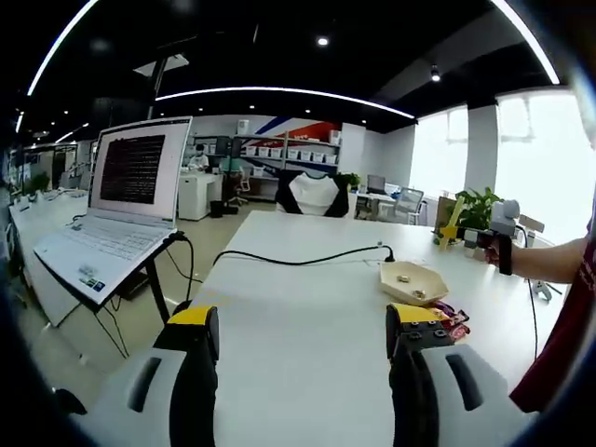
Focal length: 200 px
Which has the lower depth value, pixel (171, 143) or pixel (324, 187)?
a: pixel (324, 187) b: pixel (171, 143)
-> b
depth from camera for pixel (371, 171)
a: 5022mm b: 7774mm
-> a
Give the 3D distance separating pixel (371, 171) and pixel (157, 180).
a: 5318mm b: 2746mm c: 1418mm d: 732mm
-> a
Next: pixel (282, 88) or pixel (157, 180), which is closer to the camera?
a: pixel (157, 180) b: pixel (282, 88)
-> a
